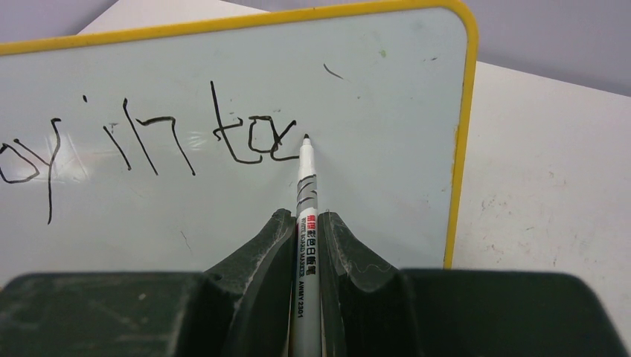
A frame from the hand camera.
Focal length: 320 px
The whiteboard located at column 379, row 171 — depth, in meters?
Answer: approximately 0.198 meters
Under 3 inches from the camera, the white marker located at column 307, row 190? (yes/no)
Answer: no
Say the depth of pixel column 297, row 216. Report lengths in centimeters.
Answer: approximately 14.1 centimeters
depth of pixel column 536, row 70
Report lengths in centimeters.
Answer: approximately 48.2 centimeters
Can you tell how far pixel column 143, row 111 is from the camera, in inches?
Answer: approximately 7.3 inches
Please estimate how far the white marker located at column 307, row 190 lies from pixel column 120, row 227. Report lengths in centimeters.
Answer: approximately 15.0 centimeters
